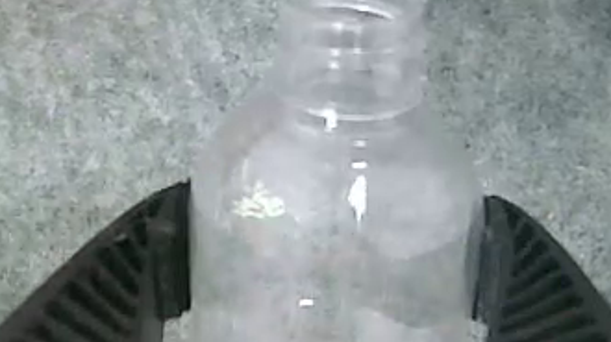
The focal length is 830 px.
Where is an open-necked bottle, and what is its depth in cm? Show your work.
Pixel: (337, 196)
Opposite edges: (190, 253), (477, 256)
Span in the image = √((477 − 190)² + (256 − 253)²) = 287 px
Real span ≈ 4.5 cm
Distance from the camera = focal length × real span / span in the image = 830 × 4.5 / 287 = 13.0 cm
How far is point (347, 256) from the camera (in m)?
0.129
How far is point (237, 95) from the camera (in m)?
0.194
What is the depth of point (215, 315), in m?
0.132
